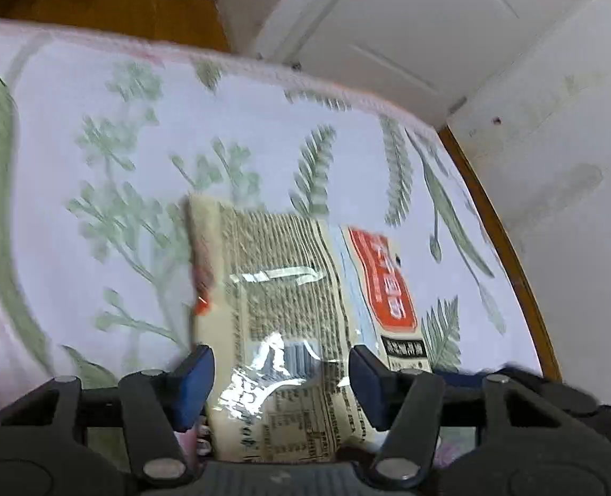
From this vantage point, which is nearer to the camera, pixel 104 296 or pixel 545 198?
pixel 104 296

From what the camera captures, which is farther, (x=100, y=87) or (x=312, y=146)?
(x=312, y=146)

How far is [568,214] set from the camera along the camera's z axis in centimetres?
121.1

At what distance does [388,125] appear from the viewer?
432 mm

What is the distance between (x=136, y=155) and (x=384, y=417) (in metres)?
0.203

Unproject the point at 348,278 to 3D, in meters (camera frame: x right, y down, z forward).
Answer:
(0.022, 0.015, 0.204)

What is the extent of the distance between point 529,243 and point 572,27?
2.964 feet

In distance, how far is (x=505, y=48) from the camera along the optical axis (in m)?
1.266

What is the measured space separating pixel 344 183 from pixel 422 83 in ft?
4.248

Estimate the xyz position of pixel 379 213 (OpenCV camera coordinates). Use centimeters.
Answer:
(6.1, -2.9, 32.5)

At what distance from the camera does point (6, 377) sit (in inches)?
4.99

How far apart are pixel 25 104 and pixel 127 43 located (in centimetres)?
12.7

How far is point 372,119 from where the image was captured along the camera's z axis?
1.378 ft

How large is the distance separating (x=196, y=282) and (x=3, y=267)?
0.102 meters

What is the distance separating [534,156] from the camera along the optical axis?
4.332 feet

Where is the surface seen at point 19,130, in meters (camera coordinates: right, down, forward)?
(-0.168, -0.072, 0.183)

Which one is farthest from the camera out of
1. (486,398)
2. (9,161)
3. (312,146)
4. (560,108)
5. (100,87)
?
(560,108)

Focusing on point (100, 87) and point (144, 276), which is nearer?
point (144, 276)

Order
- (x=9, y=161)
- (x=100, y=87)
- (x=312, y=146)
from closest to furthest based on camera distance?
(x=9, y=161), (x=100, y=87), (x=312, y=146)

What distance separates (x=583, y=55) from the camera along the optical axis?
1102 mm

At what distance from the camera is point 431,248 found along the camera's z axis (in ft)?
1.127

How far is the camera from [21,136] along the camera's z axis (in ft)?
0.598

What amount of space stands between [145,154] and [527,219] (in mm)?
1472
